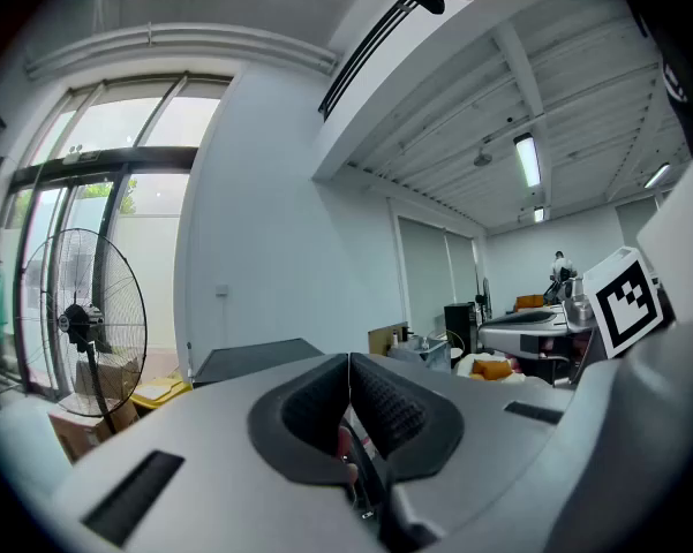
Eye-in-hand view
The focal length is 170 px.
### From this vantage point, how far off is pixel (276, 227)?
1.533 m

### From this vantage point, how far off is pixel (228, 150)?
1.328 m

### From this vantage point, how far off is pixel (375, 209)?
2.228 m

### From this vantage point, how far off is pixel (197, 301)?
1.134 m

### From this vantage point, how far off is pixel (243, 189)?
1.401 m

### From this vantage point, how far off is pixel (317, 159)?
1.651 m

